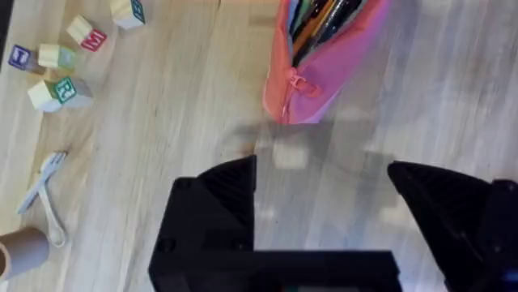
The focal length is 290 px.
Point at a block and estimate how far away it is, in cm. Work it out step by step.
Location: (123, 15)
Opposite edges: (112, 14), (143, 14)
Span in the image = 143 - 112 = 31 px
Real span: about 3.9 cm
Depth = focal length * real span / span in the image = 290 * 3.9 / 31 = 36.5 cm
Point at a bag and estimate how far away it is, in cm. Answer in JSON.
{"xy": [303, 88], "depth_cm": 29.1}
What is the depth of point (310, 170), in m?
0.375
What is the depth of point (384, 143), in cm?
36.2
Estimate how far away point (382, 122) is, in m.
0.363
